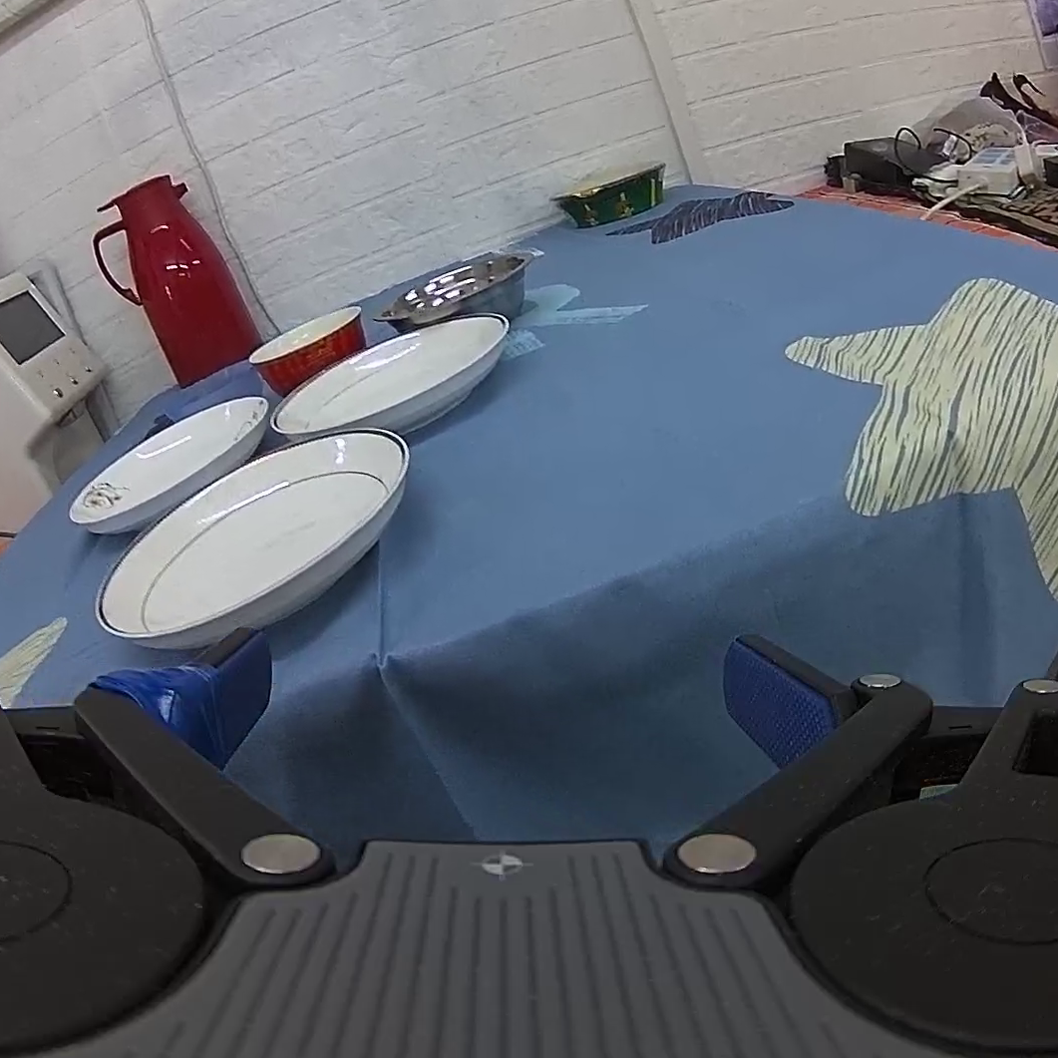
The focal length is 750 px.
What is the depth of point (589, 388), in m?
0.432
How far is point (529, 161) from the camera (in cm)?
103.5
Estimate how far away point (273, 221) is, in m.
1.022
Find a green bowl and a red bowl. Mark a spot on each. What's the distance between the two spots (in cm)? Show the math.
Green bowl: at (602, 198), depth ≈ 91.2 cm
Red bowl: at (331, 338), depth ≈ 59.1 cm
Difference across the image ≈ 35.5 cm
Depth difference = 91.2 - 59.1 = 32.1 cm
Straight-line distance = √(difference across the image² + depth difference²) = √(35.5² + 32.1²) = 47.9 cm
